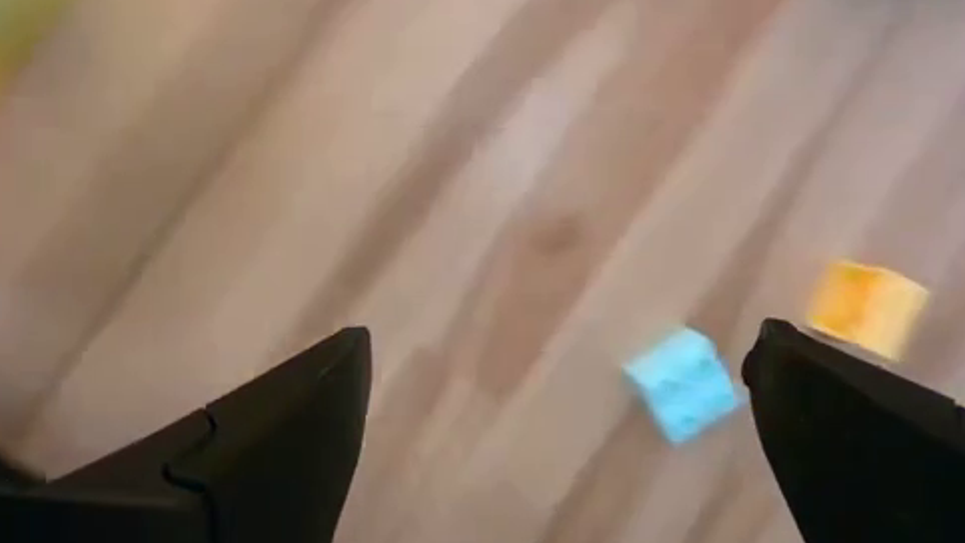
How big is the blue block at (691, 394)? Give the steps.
Actual size ≈ 3.6 cm
Edges: (660, 344), (710, 423)
Size in pixels = √((710 − 660)² + (423 − 344)²) = 93 px
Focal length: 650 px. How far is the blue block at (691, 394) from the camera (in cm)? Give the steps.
Distance = focal length × actual size / size in pixels = 650 × 3.6 / 93 = 25.2 cm
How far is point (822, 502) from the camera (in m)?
0.085
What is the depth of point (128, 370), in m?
0.233
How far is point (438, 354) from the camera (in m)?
0.252
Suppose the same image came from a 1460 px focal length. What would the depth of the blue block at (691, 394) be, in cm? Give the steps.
Distance = focal length × actual size / size in pixels = 1460 × 3.6 / 93 = 56.5 cm
